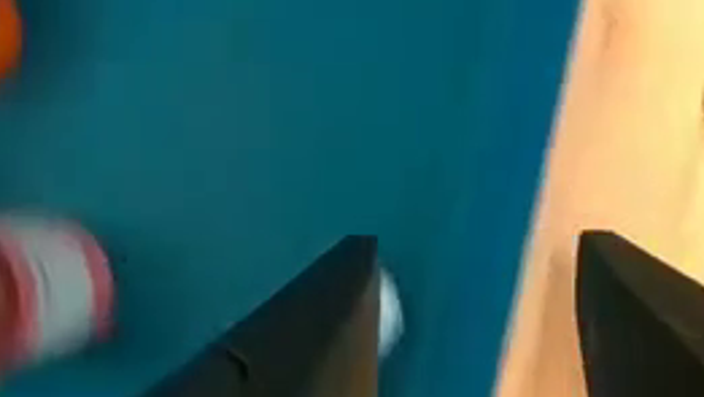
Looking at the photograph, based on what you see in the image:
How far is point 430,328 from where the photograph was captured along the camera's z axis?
23.5cm

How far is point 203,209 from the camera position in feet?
0.784

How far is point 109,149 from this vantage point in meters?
0.240

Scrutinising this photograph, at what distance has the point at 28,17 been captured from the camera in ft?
0.794

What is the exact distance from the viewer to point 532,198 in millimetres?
171

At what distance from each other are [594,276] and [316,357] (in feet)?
0.119

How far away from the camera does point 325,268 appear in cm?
9.6

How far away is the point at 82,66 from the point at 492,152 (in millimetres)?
114

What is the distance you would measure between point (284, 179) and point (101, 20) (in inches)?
2.65

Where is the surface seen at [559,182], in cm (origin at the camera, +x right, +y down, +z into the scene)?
(5.8, -0.5, 24.0)

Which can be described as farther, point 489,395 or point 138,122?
point 138,122

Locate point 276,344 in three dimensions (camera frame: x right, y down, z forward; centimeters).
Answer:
(-0.6, 1.2, 7.7)

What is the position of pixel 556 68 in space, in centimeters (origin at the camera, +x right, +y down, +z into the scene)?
(4.2, -2.7, 17.5)

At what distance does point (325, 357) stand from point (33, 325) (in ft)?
0.370

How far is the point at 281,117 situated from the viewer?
240mm

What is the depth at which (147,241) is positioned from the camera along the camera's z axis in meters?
0.238

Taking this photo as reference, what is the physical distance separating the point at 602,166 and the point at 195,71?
116 millimetres

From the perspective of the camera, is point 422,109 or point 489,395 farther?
point 422,109

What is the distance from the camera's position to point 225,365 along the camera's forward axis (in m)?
0.073

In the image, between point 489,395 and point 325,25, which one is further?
point 325,25

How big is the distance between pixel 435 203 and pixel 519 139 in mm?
49
